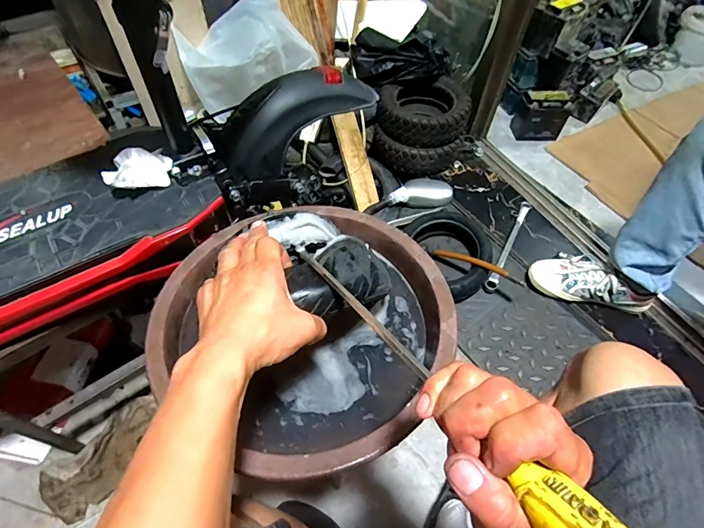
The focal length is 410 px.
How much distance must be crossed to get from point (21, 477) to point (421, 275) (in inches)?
32.47

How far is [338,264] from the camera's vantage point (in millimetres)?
445

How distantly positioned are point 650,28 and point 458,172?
45.17 inches

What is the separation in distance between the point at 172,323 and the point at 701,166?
2.752 ft

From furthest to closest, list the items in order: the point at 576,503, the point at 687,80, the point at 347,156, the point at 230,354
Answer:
the point at 687,80
the point at 347,156
the point at 230,354
the point at 576,503

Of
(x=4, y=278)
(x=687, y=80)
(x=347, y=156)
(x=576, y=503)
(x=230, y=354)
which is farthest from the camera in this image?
(x=687, y=80)

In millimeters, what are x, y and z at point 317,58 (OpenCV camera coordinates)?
(-98, -578, 1163)

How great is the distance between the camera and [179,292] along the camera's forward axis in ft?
1.777

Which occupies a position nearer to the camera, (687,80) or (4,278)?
(4,278)

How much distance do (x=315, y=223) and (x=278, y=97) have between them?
241mm

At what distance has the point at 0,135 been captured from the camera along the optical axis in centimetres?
77.9

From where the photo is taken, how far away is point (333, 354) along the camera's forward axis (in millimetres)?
536

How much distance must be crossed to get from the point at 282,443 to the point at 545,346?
693mm

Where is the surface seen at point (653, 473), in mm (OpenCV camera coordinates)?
(292, 202, 399)

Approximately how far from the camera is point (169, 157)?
1.985 ft

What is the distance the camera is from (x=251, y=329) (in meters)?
0.347

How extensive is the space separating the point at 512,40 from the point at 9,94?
1.172 m

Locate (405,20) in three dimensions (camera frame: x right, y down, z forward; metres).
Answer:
(0.152, -0.694, 1.180)

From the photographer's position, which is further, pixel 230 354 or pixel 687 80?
pixel 687 80

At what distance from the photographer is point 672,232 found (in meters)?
0.761

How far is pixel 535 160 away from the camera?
1245mm

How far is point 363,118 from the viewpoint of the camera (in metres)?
1.192

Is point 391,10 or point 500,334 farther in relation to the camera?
point 391,10
